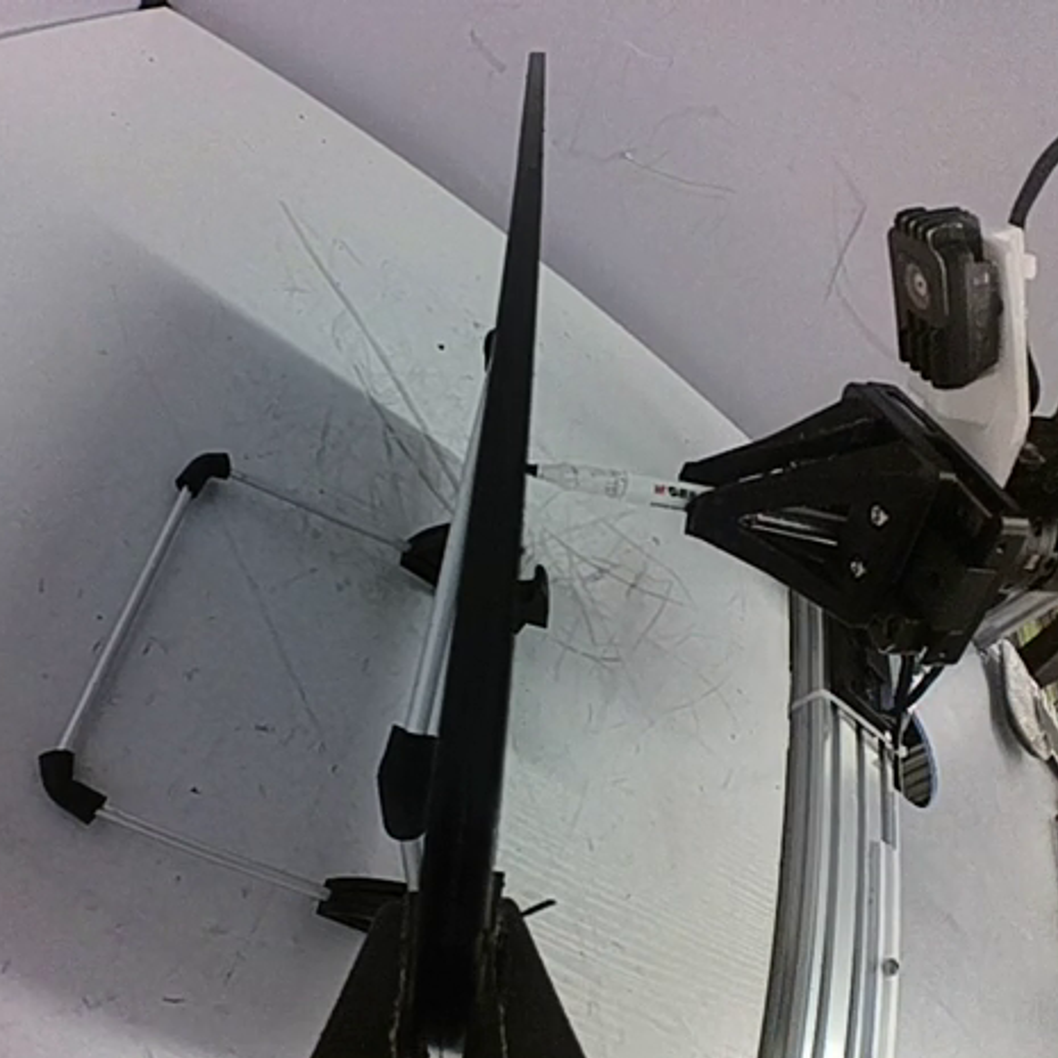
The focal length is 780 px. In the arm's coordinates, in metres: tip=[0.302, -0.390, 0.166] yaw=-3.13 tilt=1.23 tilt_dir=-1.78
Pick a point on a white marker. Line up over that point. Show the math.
White marker: pixel (626, 488)
Where the gripper would land: (184, 1003)
Offset right in the picture ~ 0.083 m
Offset up in the picture ~ 0.150 m
Picture right, in the arm's axes = (cos(yaw), sin(yaw)) = (cos(-3.13), sin(-3.13)) = (-1.000, -0.012)
Picture up, in the arm's axes = (-sin(yaw), cos(yaw)) = (0.012, -1.000)
Move = offset right * picture right + offset up * picture up = 0.083 * (-1.000, -0.012) + 0.150 * (0.012, -1.000) = (-0.081, -0.151) m
Target = tip + move = (0.302, -0.390) + (-0.081, -0.151) = (0.221, -0.541) m
Distance to move = sqrt((-0.081)**2 + (-0.151)**2) = 0.171 m
Lined up already (within 0.02 m)? 0.171 >= 0.02, so no
